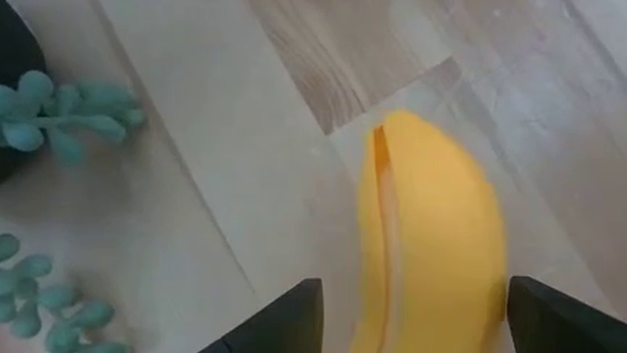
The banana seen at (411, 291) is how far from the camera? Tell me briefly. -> Depth: 4 inches.
